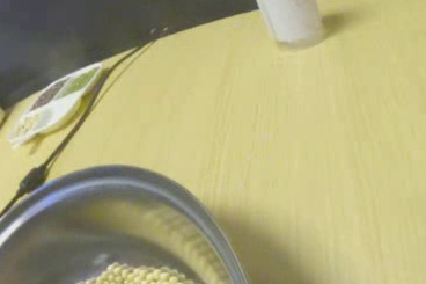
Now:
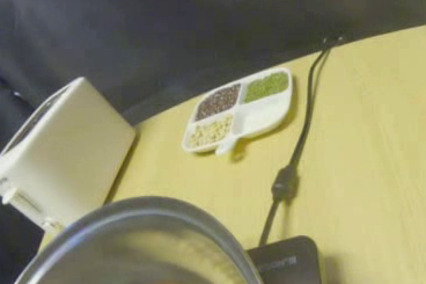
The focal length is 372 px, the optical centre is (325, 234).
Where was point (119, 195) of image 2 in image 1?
out of view
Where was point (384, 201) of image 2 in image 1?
hidden
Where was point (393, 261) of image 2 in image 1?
hidden
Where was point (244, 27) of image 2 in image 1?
[87, 21]
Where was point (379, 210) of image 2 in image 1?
hidden
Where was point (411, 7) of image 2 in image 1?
out of view
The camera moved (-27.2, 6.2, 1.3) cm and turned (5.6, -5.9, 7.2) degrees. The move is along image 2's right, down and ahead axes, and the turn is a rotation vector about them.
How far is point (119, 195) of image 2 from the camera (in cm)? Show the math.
In image 1: out of view, so can't triangulate
Depth by eye ~ 47.1 cm
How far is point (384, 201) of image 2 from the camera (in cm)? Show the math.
In image 1: hidden, so can't triangulate
Depth by eye ~ 32.2 cm
